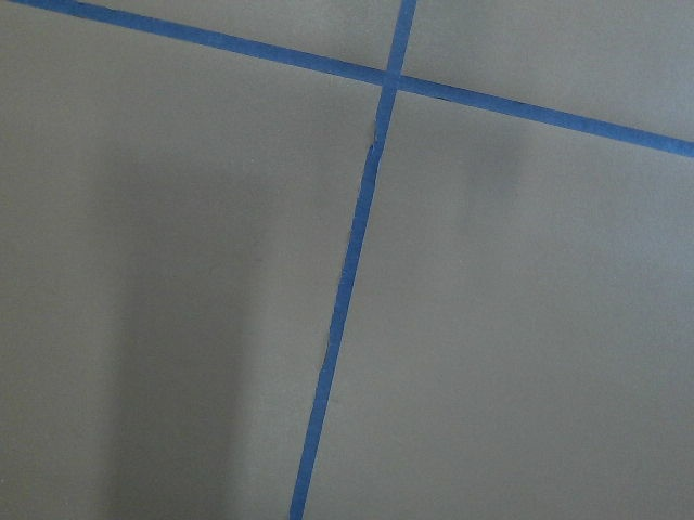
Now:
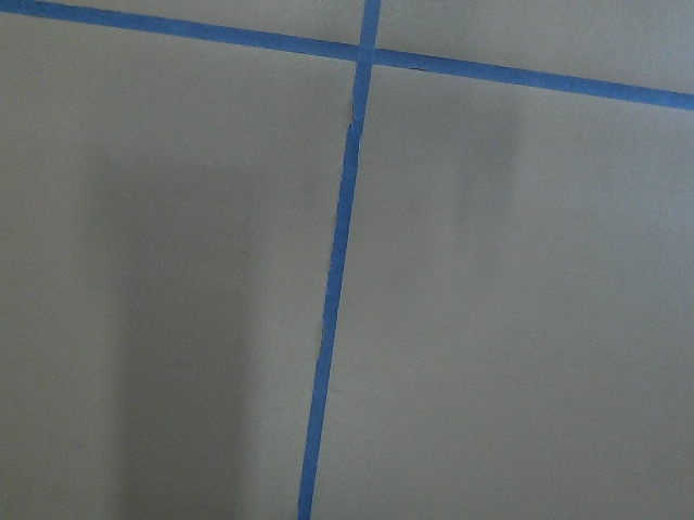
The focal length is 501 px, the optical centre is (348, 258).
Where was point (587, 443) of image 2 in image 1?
[574, 470]
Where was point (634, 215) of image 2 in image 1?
[635, 253]
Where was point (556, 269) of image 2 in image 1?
[557, 299]
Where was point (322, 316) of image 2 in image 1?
[329, 328]
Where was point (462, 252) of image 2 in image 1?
[468, 276]
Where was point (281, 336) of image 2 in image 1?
[287, 343]
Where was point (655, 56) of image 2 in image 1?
[665, 105]
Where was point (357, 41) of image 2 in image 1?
[384, 67]
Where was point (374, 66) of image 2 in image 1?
[399, 92]
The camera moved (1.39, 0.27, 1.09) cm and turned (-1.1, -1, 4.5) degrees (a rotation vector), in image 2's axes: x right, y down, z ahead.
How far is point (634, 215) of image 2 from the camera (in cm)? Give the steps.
In image 1: (635, 253)
Lens distortion: small
Corrected for the turn = (635, 253) rotated by (1.1, 1, -4.5) degrees = (645, 220)
Parallax in x = 645 - 634 = 11 px
Pixels from centre = 645 - 348 = 297 px
Depth = (focal length * move right - pixels from centre * move ahead) / parallax = (501 * 1.39 - 297 * 1.09) / 11 = (696.39 - 323.73) / 11 = 372.66 / 11 = 33.9 cm
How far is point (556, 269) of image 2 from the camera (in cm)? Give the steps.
In image 1: (557, 299)
Lens distortion: small
Corrected for the turn = (557, 299) rotated by (1.1, 1, -4.5) degrees = (569, 273)
Parallax in x = 569 - 556 = 13 px
Pixels from centre = 569 - 348 = 221 px
Depth = (focal length * move right - pixels from centre * move ahead) / parallax = (501 * 1.39 - 221 * 1.09) / 13 = (696.39 - 240.89) / 13 = 455.5 / 13 = 35.0 cm
